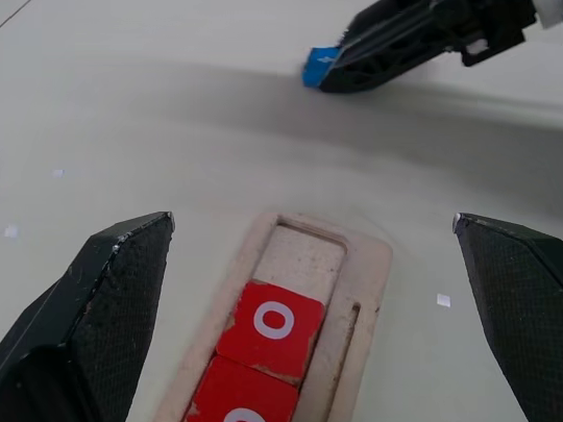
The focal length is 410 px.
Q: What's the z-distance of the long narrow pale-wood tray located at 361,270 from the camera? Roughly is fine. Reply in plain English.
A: The depth of the long narrow pale-wood tray located at 361,270 is 169mm.
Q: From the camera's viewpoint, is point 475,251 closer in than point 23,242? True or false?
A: true
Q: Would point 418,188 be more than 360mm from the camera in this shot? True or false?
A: false
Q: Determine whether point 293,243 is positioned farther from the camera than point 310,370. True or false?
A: true
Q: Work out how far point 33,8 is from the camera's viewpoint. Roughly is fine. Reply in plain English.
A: Measured from the camera, point 33,8 is 274mm away.
